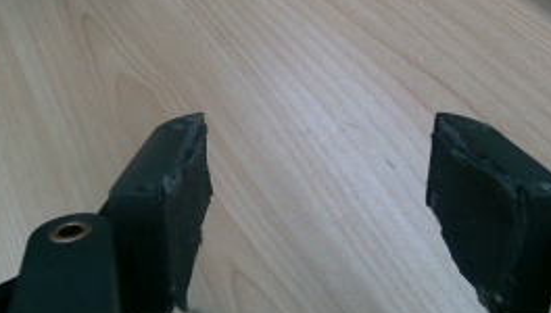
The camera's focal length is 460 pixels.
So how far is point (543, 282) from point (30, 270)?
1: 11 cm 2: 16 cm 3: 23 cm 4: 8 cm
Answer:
4
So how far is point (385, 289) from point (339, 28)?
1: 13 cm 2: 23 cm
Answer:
1
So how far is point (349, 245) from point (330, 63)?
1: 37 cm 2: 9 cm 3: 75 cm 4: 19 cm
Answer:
2
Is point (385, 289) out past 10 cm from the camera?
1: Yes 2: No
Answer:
1
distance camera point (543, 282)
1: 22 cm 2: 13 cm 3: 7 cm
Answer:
3
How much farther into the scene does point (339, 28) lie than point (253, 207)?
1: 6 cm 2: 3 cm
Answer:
2
